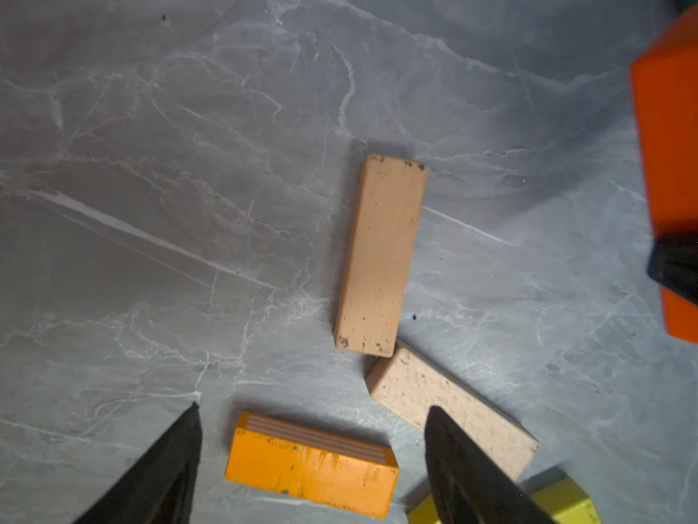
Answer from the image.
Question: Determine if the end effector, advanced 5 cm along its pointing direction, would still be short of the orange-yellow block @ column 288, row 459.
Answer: nope

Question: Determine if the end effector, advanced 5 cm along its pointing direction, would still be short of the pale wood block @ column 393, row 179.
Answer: yep

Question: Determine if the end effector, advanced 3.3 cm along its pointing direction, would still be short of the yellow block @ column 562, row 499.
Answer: nope

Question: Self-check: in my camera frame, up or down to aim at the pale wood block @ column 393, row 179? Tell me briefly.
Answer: Up in the wrist-cam view.

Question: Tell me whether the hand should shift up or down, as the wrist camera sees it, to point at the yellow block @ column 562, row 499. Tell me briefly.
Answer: Down, as the camera sees it.

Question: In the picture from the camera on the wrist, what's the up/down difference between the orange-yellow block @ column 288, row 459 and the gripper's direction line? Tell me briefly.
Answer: About 6.4 cm down.

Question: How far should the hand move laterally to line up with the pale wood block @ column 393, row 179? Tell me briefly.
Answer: 3.6 cm right, more or less.

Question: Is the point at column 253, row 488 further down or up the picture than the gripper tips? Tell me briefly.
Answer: The point at column 253, row 488 is further down in the picture.

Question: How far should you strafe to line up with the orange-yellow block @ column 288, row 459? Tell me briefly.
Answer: Estimate: 1.4 cm left.

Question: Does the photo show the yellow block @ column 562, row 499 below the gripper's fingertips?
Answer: Yep.

